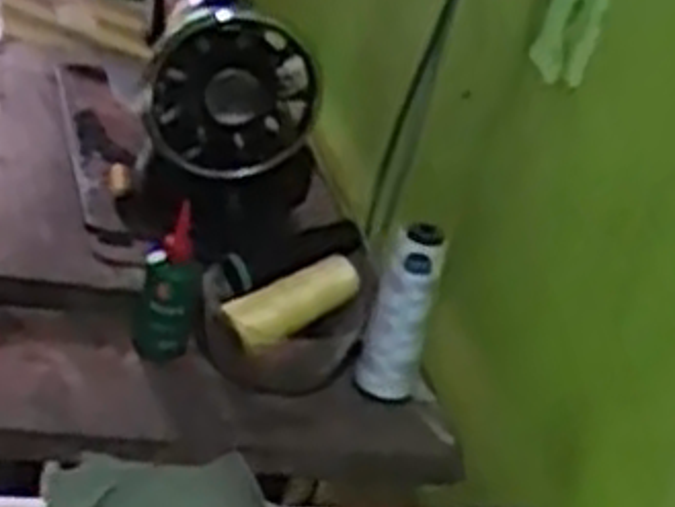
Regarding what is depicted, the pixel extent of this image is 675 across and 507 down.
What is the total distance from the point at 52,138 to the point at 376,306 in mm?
406

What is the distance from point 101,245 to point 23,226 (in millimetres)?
63

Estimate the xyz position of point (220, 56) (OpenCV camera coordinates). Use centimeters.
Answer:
(-8.7, -14.5, 107.4)

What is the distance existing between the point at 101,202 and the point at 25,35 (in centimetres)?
35.5

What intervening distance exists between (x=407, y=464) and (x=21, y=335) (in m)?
0.292

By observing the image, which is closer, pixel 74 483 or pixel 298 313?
pixel 74 483

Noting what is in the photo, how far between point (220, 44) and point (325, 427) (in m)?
0.291

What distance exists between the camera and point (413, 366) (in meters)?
1.071

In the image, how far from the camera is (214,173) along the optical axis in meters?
1.133

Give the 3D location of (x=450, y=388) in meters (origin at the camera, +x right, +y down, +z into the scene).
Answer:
(0.088, 0.106, 1.141)

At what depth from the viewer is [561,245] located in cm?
104.0

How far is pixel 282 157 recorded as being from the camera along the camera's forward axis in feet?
3.720

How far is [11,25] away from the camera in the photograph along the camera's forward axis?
1474 millimetres

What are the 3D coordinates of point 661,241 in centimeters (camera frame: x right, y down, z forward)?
(19.9, -0.7, 91.1)

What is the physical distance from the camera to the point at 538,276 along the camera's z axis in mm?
1061

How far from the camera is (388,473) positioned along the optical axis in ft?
3.390

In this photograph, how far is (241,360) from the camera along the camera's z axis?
105.4 centimetres

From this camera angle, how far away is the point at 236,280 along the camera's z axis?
3.529 ft

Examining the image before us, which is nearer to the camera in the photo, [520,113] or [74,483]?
[74,483]

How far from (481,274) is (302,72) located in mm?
213

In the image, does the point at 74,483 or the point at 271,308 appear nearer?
the point at 74,483
